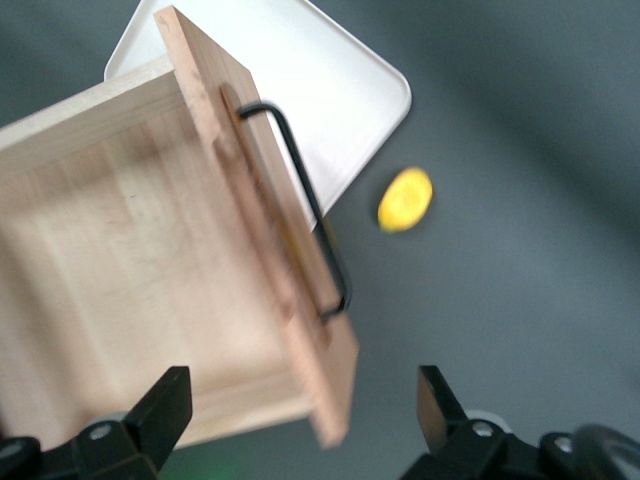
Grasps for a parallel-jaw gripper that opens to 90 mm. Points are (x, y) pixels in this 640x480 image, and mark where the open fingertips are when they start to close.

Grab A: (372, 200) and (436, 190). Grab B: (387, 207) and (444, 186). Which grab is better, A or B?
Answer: A

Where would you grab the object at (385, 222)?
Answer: [[379, 188], [429, 213]]

